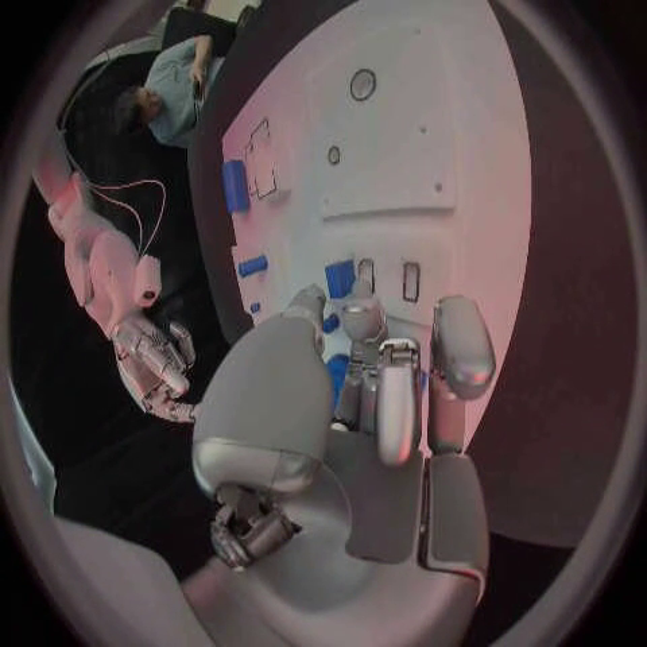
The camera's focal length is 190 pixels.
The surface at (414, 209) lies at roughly 11 centimetres from the camera.
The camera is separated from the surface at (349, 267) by 15 centimetres.
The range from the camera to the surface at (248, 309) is 32 centimetres.
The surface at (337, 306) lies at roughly 19 centimetres from the camera.
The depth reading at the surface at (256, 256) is 25 centimetres.
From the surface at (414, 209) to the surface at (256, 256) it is 22 centimetres.
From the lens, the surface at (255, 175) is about 18 centimetres away.
